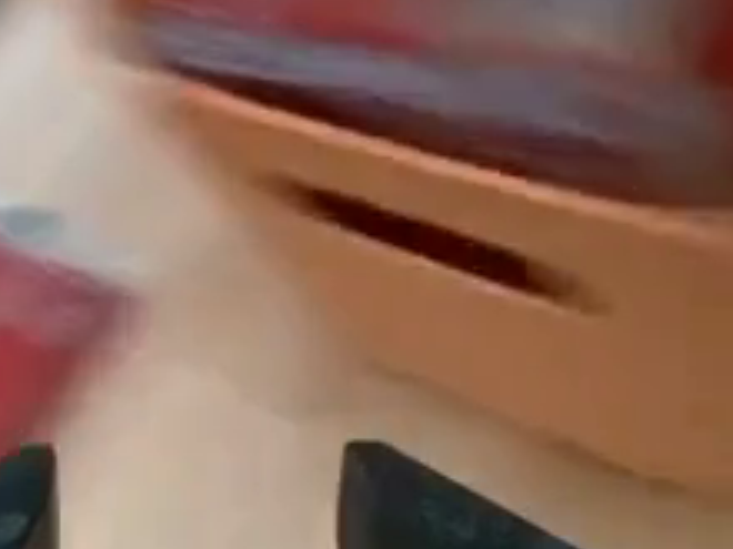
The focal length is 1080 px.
How far is the point at [208, 477] from me, looking through this camera in cm?

Approximately 28.3 cm.

i need the depth for the point at [548, 301]
Answer in cm.

Maybe 19.9 cm.

Which sits closer to the camera, the point at [554, 8] or the point at [324, 277], in this frame?

The point at [554, 8], it seems.

Checking: how far is the point at [554, 8] from the point at [64, 211] in cm?

They're about 20.9 cm apart.

Guess how far the point at [288, 507] is from the lens. Answer in cm.

Depth: 27.3 cm.

does the camera sit more than 60 cm from the point at [8, 337]

no

